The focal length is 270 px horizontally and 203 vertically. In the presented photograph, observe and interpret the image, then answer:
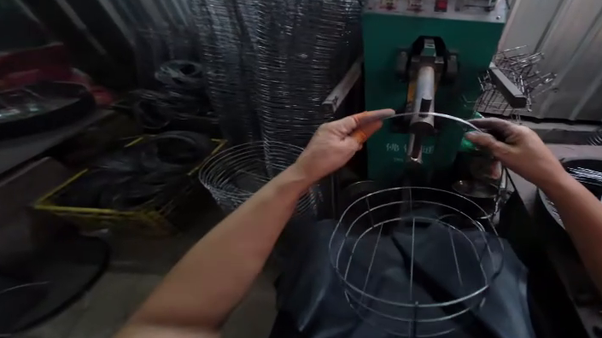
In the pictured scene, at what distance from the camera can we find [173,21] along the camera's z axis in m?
1.414

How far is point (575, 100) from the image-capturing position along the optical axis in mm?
1053

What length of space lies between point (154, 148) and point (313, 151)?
46.64 inches

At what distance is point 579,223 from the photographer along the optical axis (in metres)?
0.218

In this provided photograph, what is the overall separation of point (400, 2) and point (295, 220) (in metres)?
0.830

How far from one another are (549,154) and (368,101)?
633 millimetres

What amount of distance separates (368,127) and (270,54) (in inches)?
25.54

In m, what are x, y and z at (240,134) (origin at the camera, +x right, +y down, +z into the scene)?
(-0.251, -0.207, 1.338)

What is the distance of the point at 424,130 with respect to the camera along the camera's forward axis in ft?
2.768

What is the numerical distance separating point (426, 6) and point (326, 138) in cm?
54.7

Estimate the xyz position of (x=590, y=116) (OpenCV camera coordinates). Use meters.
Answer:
(1.672, -0.354, 1.116)

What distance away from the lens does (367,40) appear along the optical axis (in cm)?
62.5

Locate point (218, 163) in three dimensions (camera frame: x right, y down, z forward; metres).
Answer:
(-0.219, -0.030, 0.926)

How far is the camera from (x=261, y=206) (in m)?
0.329

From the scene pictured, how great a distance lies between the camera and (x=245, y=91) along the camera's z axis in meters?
1.134

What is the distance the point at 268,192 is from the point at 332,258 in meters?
0.347

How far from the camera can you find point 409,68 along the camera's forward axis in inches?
22.78

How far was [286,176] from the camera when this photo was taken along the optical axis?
12.94 inches
